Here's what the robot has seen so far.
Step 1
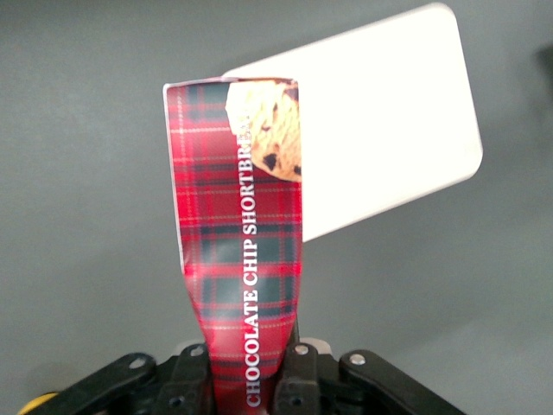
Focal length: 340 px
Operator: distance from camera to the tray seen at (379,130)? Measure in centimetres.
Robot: 48.5cm
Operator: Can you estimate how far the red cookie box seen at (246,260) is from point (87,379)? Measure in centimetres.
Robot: 6.1cm
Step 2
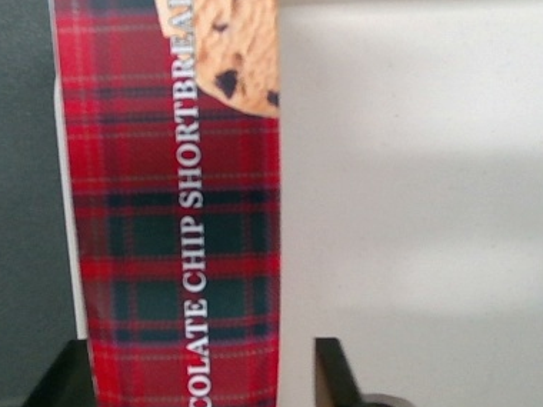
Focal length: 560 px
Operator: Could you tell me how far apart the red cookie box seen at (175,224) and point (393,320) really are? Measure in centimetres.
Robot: 10.2cm
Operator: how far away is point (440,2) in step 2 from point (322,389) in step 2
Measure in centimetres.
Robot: 12.3cm
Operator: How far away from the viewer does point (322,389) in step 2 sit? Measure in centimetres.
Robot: 13.5cm
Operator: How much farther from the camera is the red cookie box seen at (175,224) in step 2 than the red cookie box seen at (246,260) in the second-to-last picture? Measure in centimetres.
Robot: 2.4cm
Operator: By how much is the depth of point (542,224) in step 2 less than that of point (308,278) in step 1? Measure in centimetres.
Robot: 33.6cm
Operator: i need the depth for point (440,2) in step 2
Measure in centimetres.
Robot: 17.6cm
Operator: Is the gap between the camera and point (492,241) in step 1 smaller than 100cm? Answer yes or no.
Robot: yes
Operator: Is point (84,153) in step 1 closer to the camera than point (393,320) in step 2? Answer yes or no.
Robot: no
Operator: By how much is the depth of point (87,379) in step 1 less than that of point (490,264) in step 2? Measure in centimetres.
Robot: 9.1cm
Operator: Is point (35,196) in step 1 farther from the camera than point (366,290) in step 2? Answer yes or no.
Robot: yes
